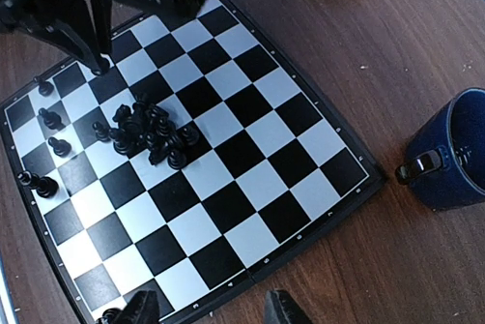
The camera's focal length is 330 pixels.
Seen from the wrist camera, the board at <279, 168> is offset from the fingertips by 5.8 centimetres to the right.
To bring the tool in line with the mug, nudge it right.
The camera sees the small glossy black pawn at <62, 148> at a depth of 27.6 centimetres.
